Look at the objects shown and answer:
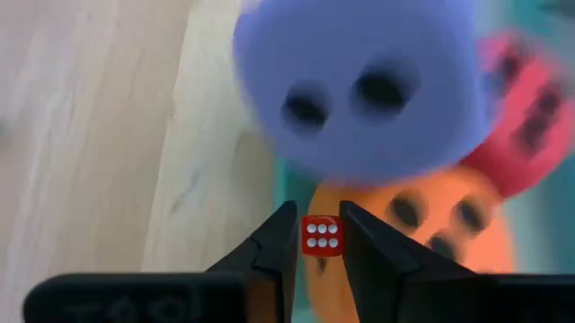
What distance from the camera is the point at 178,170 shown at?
0.189 metres

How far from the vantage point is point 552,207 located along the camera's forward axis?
0.229m

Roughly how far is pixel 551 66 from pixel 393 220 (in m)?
0.134

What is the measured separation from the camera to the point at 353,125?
10.1 centimetres

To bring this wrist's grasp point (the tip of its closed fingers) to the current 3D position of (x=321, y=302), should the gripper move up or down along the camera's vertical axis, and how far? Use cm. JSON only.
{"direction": "down", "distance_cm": 4.9}

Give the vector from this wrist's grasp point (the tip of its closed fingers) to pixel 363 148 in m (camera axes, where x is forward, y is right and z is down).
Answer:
(-0.004, 0.016, -0.024)

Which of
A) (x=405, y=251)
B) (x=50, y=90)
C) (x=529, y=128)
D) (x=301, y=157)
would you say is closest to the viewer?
(x=405, y=251)

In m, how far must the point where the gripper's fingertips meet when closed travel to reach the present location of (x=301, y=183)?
0.090

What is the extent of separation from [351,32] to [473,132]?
49 millimetres

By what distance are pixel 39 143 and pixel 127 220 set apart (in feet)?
0.231

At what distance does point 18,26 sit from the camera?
0.620 feet

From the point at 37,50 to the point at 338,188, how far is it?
21.0cm

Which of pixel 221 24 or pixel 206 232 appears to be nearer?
pixel 206 232

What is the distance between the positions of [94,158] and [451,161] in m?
0.193

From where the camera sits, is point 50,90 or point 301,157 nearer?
point 301,157

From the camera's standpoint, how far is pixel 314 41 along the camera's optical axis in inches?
3.57

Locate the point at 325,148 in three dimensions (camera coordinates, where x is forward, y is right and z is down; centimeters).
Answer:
(11.3, 1.4, -0.6)

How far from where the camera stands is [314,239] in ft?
0.330

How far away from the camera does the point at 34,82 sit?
0.183m

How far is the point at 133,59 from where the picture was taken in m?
0.200

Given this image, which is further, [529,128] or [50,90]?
[50,90]

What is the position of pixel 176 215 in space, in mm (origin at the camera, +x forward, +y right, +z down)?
(183, -70, 32)

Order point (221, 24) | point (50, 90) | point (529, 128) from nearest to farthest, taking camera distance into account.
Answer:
point (529, 128) < point (50, 90) < point (221, 24)

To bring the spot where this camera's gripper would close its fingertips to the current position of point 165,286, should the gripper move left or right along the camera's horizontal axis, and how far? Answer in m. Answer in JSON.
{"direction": "left", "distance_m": 0.026}

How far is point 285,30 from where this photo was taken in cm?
9.5

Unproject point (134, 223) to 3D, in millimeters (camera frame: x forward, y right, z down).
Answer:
(176, -93, 36)

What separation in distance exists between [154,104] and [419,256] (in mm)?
187
